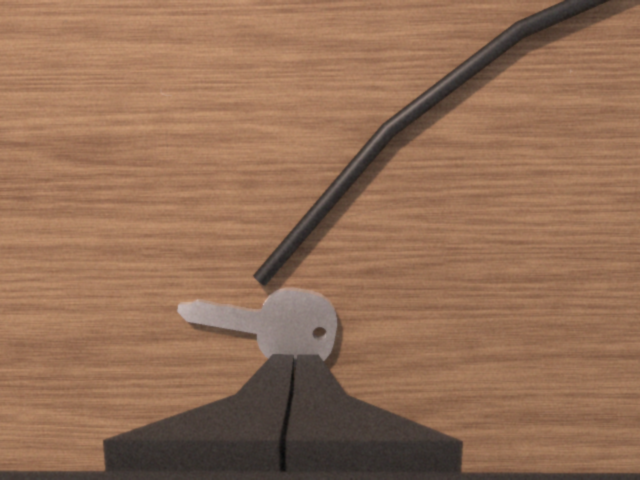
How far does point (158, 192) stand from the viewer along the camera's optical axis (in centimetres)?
14.9

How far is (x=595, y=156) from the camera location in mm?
148

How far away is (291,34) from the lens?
143 millimetres

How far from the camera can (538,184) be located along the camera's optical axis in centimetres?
14.9

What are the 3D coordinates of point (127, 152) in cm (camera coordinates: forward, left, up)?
(14.7, 5.3, 2.4)

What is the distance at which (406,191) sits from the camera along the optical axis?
14.9 centimetres

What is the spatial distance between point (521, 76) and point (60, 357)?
15.1 cm

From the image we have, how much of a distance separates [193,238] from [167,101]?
38mm

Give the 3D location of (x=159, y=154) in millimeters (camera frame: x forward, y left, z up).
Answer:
(147, 44, 23)

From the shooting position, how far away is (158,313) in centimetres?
15.4

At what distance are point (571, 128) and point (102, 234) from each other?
0.132 meters

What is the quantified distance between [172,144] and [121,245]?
3.2 cm

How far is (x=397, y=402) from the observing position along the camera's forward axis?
159 mm

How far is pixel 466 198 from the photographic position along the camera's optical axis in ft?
0.491
